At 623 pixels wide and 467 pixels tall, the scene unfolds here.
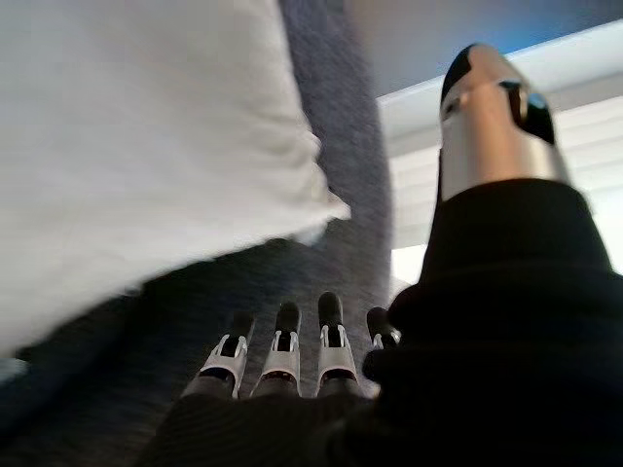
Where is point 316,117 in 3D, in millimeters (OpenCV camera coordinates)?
(11, -172, 422)

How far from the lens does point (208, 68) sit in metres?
0.208

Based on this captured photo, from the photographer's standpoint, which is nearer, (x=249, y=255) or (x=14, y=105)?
(x=14, y=105)

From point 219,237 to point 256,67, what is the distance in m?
0.138

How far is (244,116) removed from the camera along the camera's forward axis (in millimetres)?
228

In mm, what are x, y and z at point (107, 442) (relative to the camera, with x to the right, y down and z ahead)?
(-164, 166, 244)

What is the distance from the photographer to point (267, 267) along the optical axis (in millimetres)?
389

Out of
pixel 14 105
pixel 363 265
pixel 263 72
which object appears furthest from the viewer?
pixel 363 265

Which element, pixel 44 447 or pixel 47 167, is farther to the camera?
pixel 44 447

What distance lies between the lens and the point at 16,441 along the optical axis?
25.1cm

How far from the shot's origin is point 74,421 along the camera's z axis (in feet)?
0.875

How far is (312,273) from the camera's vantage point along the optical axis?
379mm

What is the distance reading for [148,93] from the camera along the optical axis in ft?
0.629

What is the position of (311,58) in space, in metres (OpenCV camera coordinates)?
(0.003, -0.243, 0.404)

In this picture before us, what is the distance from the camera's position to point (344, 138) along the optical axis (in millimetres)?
429

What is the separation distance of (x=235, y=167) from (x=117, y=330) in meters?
0.257

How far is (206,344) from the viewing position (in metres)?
0.327

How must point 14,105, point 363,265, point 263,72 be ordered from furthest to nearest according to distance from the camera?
point 363,265 > point 263,72 > point 14,105

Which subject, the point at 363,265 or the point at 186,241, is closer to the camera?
the point at 186,241

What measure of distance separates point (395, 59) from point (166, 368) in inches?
21.90

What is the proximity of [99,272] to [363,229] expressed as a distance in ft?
0.988

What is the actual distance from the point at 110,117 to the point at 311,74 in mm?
299

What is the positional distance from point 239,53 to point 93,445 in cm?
32.8
